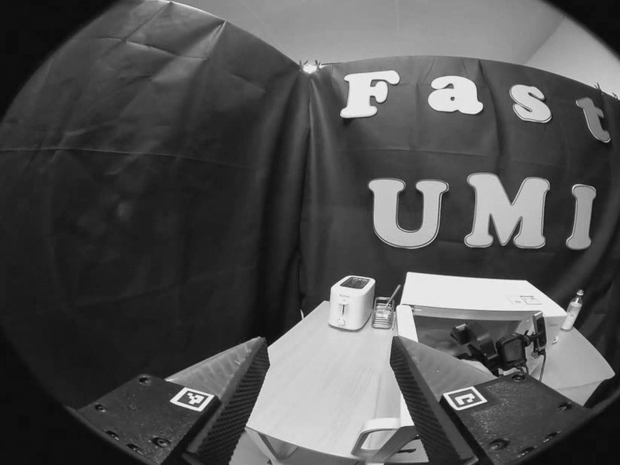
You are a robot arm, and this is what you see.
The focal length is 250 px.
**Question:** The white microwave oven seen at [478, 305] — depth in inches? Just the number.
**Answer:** 15.7

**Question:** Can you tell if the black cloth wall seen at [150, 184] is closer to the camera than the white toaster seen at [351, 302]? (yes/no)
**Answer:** yes

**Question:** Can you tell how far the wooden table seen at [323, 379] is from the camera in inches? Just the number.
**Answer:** 19.2

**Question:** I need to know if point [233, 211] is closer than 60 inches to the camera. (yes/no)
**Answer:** yes

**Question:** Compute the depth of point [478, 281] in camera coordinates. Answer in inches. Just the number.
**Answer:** 21.3

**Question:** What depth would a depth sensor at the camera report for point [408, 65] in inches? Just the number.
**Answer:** 31.9

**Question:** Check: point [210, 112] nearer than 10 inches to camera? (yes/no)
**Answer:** no

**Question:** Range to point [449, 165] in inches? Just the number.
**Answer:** 30.6

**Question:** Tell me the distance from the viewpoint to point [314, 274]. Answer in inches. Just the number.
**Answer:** 41.0

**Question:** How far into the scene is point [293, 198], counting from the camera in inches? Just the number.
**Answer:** 38.4

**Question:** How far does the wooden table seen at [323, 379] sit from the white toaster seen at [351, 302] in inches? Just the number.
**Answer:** 11.7

